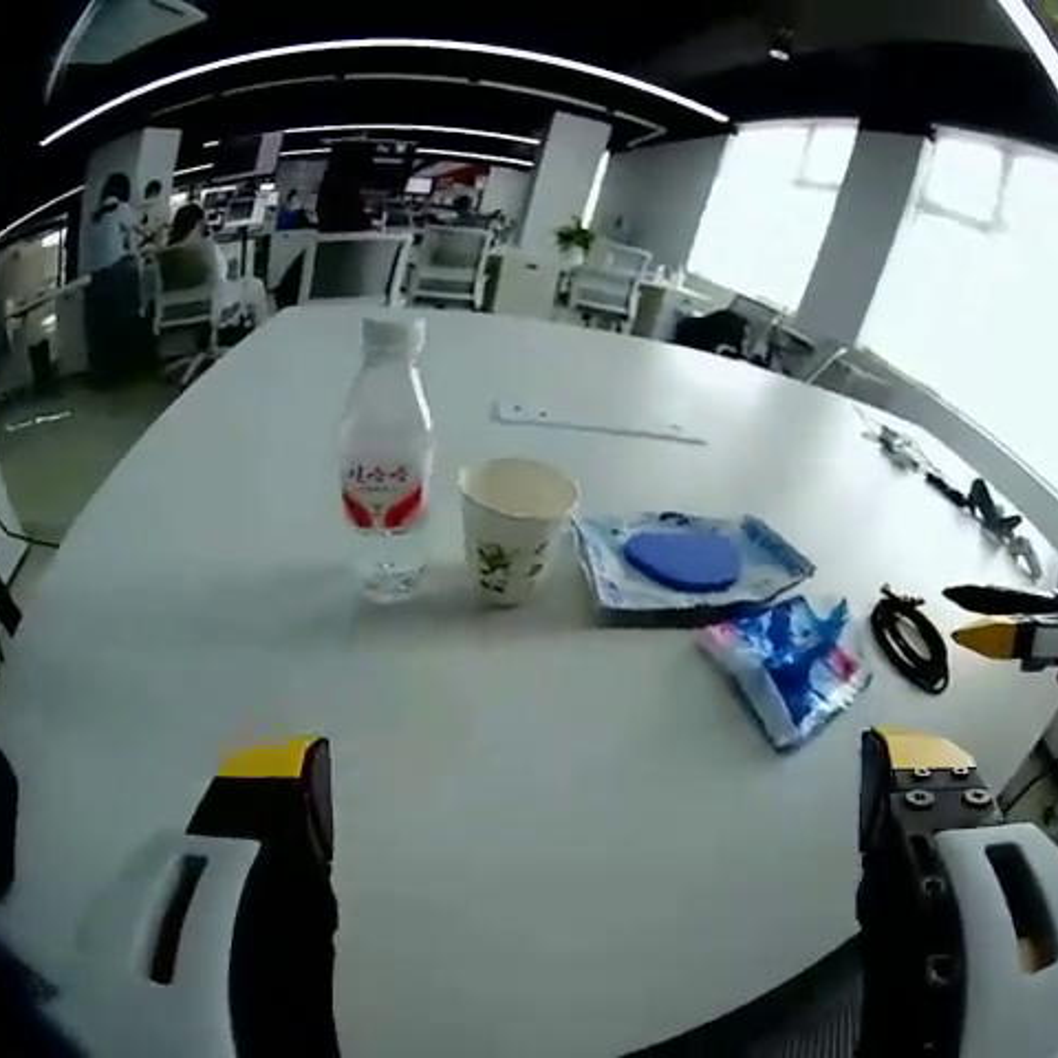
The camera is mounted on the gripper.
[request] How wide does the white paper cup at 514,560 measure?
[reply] 57 millimetres
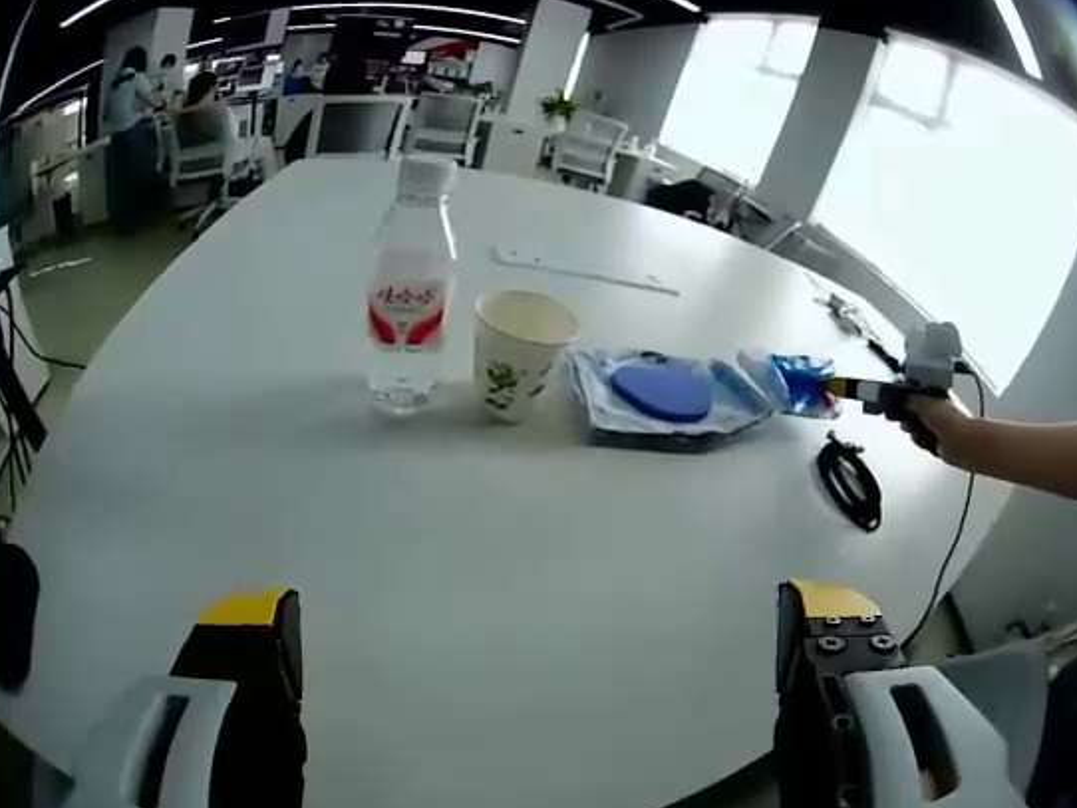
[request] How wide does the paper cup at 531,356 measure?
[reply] 55 millimetres
